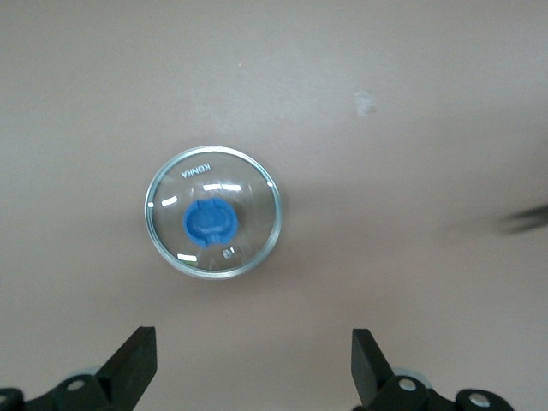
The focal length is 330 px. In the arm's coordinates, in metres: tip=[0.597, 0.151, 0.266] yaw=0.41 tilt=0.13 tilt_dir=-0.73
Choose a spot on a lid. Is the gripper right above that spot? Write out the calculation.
Lid: at (249, 197)
Spot straight below the gripper: (256, 214)
Error right in the picture ~ -0.009 m
Error up in the picture ~ 0.022 m
Picture right, in the arm's axes = (cos(yaw), sin(yaw)) = (cos(0.41), sin(0.41)) = (0.917, 0.399)
Picture up, in the arm's axes = (-sin(yaw), cos(yaw)) = (-0.399, 0.917)
Move = error right * picture right + error up * picture up = -0.009 * (0.917, 0.399) + 0.022 * (-0.399, 0.917) = (-0.017, 0.017) m
New position = tip + move = (0.597, 0.151) + (-0.017, 0.017) = (0.580, 0.168) m
Length of the move = sqrt((-0.017)**2 + 0.017**2) = 0.024 m
Lined up (within 0.02 m)? 0.024 >= 0.02, so no
